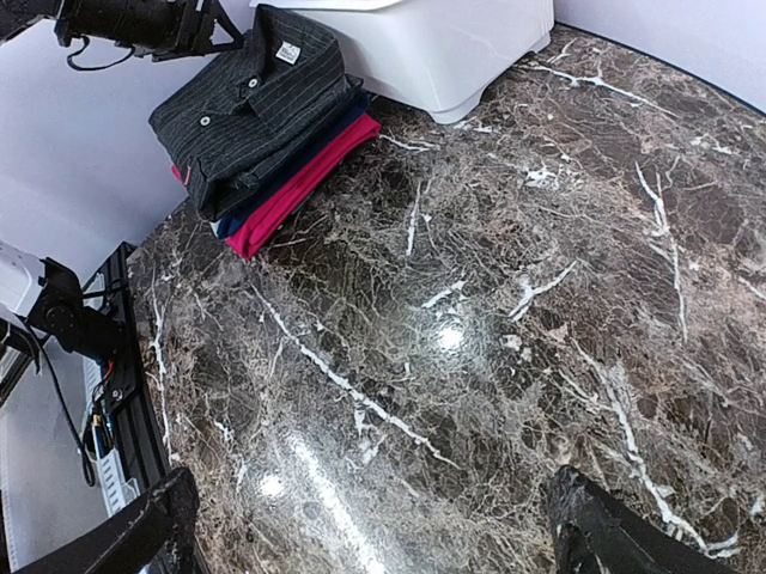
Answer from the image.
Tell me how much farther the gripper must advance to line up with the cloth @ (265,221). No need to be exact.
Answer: 35 cm
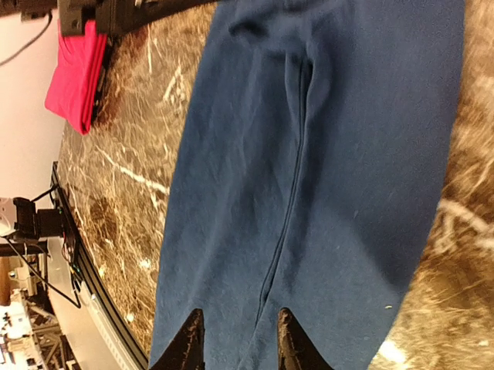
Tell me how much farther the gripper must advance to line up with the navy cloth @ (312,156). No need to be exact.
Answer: 8 cm
